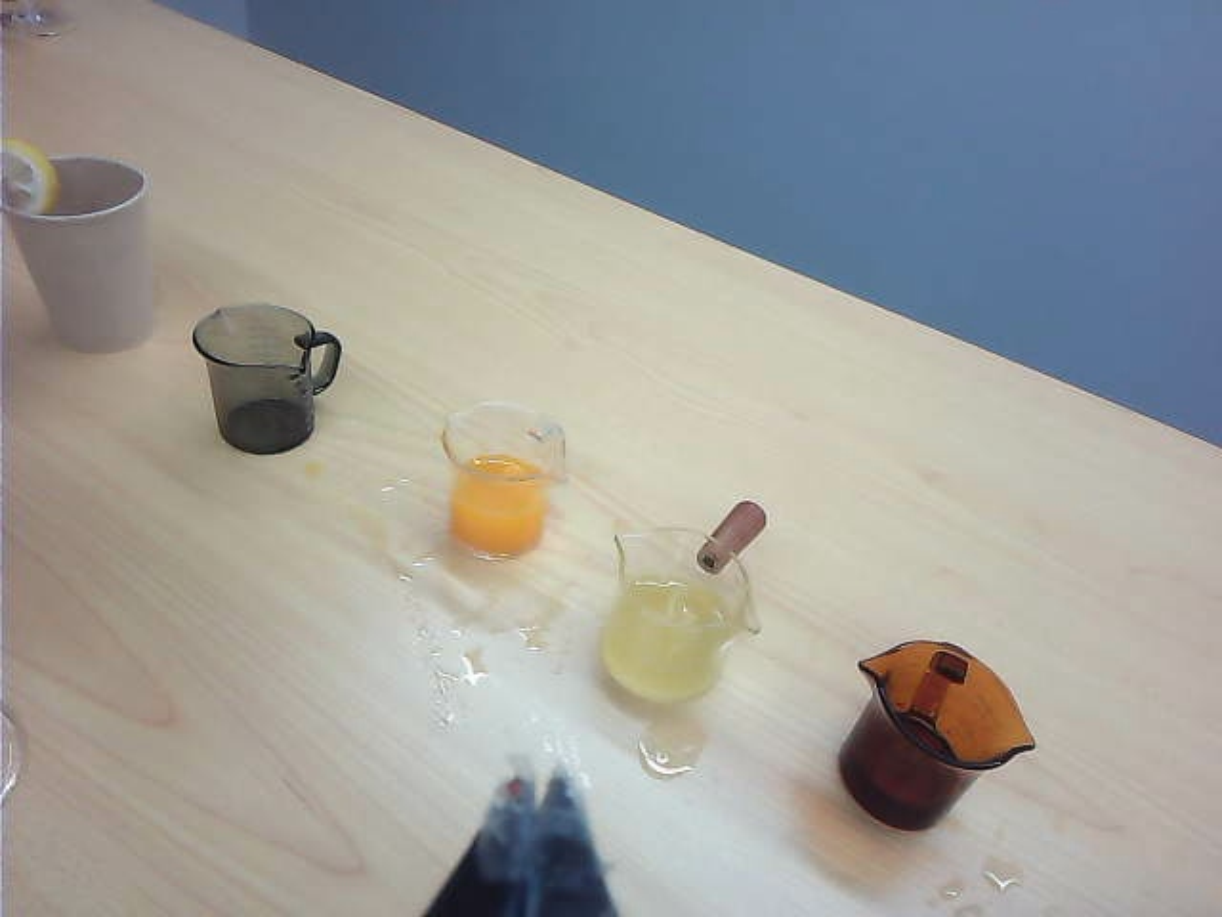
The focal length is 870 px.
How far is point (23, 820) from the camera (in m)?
0.316
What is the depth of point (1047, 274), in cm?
64.1
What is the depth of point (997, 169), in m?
0.622
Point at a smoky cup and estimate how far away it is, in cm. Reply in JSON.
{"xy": [262, 381], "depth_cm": 44.8}
